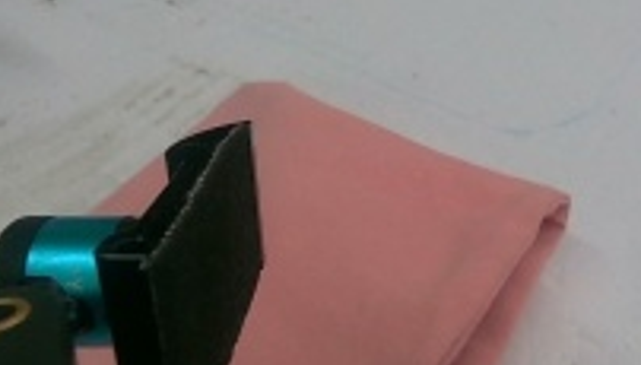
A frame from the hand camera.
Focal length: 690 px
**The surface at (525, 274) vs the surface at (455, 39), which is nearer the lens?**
The surface at (525, 274).

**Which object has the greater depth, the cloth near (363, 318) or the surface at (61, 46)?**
The surface at (61, 46).

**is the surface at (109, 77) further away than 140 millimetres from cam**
Yes.

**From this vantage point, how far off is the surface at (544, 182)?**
About 248 millimetres.

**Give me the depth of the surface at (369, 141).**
About 268 millimetres.

